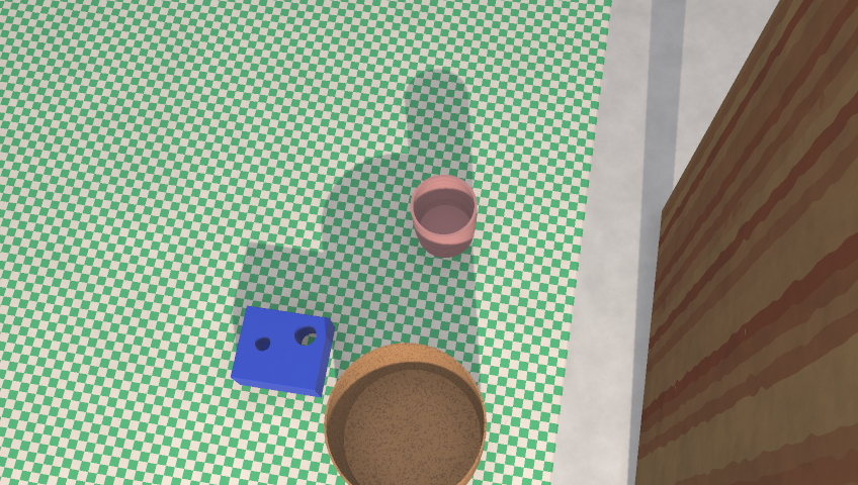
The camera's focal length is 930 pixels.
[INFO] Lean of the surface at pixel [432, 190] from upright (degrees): 1 deg
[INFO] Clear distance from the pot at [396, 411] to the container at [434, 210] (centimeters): 11.8 centimeters
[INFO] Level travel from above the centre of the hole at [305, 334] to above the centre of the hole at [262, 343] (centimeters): 4.3 centimeters
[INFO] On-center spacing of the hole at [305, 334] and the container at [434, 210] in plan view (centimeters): 18.7 centimeters
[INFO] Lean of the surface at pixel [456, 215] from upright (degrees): 89 deg
